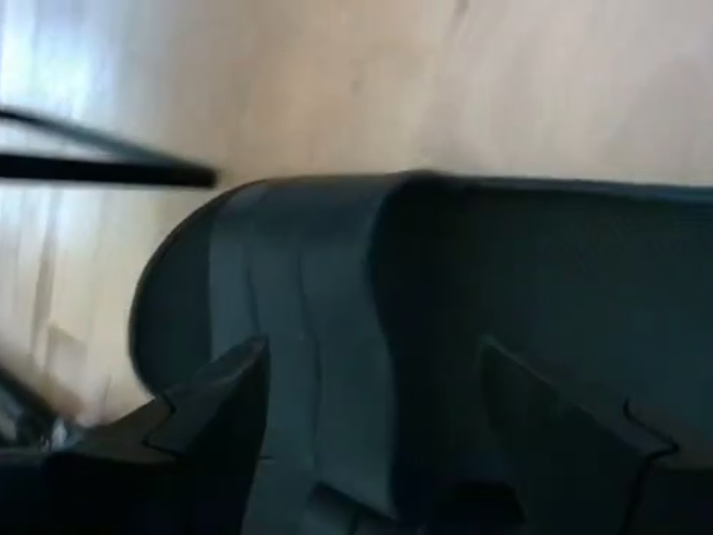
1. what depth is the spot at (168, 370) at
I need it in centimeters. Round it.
22
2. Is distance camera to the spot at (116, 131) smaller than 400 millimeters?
yes
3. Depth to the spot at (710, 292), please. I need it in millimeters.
134
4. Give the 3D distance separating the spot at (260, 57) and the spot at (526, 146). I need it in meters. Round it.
0.13
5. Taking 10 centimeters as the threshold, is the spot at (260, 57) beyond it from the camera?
yes
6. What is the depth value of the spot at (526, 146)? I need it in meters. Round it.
0.17
